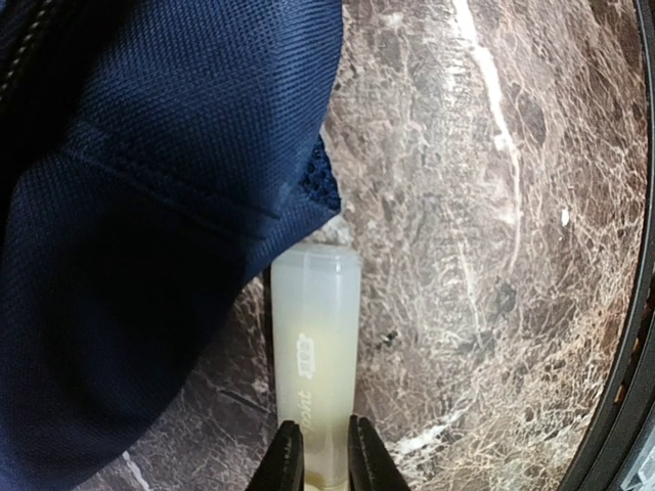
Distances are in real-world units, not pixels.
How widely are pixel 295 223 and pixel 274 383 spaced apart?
0.184ft

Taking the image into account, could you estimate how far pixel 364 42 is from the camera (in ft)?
0.274

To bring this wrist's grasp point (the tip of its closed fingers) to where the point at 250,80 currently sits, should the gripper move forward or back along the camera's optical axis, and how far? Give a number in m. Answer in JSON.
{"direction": "back", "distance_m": 0.035}

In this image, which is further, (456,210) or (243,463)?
(243,463)

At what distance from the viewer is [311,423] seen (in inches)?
3.67

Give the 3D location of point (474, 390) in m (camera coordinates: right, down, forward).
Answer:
(0.053, 0.049, 0.104)

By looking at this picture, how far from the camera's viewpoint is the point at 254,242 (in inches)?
2.91

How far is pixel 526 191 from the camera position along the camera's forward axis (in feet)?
0.296

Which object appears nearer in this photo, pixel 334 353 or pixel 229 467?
pixel 334 353

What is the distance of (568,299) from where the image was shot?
96 millimetres

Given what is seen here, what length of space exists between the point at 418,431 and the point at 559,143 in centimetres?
10.6

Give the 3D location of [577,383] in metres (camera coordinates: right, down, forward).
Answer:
(0.101, 0.053, 0.103)

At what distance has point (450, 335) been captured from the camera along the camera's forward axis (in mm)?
100

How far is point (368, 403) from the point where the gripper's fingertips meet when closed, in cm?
2.0

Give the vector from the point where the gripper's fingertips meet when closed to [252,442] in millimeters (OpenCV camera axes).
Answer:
(-26, 17, 20)

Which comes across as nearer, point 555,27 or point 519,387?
point 555,27

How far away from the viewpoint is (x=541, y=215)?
9.1 centimetres

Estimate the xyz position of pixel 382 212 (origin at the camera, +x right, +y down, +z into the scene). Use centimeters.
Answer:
(1.7, -0.9, 9.3)

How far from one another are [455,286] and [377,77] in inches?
2.48

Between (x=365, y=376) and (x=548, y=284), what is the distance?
0.066 m

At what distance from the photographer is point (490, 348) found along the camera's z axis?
3.97 inches

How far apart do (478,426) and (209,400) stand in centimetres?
9.7

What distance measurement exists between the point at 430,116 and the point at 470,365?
78 mm

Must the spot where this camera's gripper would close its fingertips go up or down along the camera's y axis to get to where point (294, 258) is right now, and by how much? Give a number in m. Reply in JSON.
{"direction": "up", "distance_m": 0.051}

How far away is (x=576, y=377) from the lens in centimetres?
10.3
